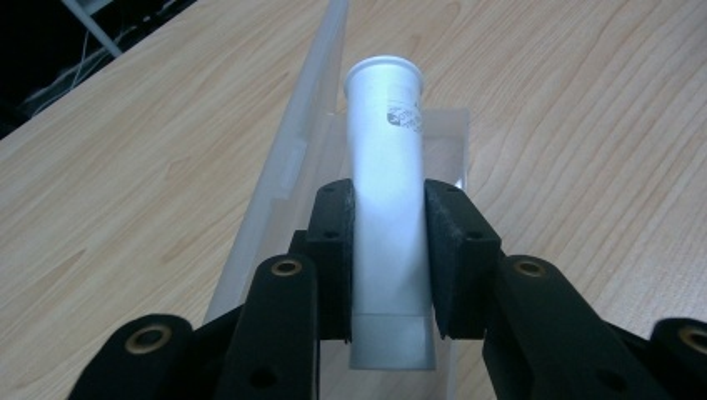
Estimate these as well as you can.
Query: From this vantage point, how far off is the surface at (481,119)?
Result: 19.9 centimeters, roughly.
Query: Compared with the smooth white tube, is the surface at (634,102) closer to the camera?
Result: no
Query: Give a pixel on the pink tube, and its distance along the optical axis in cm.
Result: I can't see the pink tube here.
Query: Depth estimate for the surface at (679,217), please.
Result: The camera is 14.6 centimeters from the surface at (679,217).
